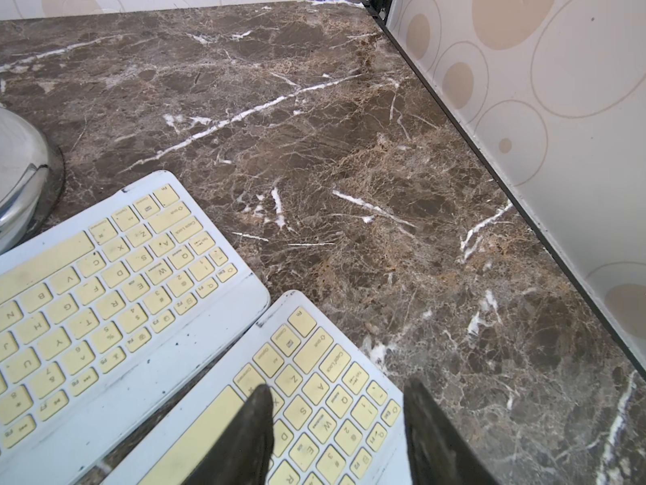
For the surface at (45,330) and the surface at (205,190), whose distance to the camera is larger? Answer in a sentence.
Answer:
The more distant is the surface at (205,190).
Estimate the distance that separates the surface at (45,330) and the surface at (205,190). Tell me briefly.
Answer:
Estimated: 13.5 cm.
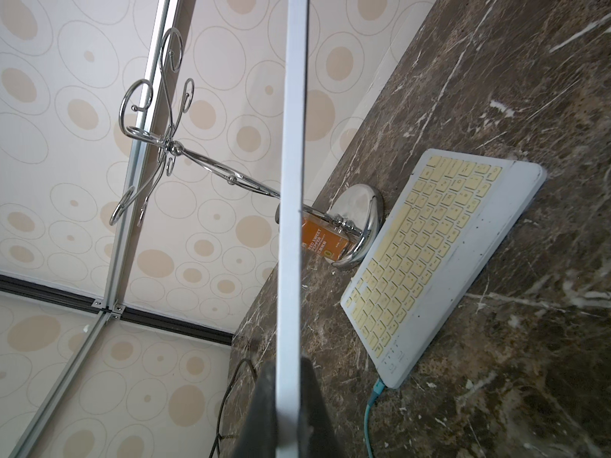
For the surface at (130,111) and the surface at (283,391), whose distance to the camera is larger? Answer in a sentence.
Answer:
The more distant is the surface at (130,111).
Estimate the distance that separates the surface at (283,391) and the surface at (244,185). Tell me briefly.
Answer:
Estimated: 31.8 cm.
